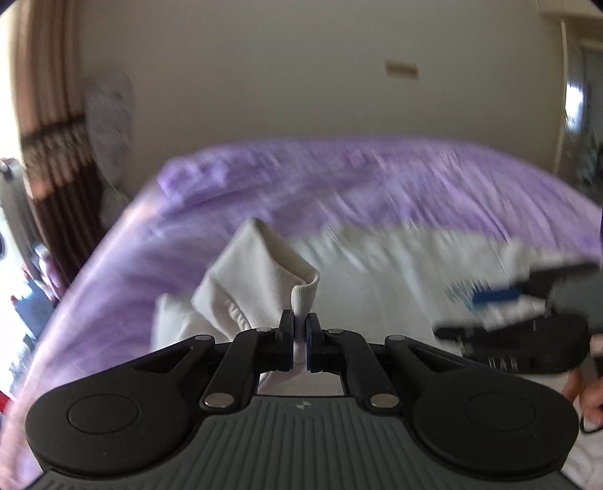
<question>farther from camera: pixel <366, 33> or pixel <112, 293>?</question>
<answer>pixel <366, 33></answer>
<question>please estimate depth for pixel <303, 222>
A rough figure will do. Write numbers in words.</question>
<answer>fifty-five centimetres</answer>
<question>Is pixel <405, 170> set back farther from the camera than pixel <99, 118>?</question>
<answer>nope</answer>
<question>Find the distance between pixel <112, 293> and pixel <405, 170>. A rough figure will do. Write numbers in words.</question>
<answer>eighty-seven centimetres</answer>
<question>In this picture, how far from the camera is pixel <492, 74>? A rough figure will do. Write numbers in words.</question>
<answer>one hundred fifty-three centimetres</answer>
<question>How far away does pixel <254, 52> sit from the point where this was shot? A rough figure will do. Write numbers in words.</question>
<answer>one hundred forty-one centimetres</answer>
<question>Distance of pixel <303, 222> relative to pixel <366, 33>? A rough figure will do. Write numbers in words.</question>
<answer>one hundred sixty-nine centimetres</answer>
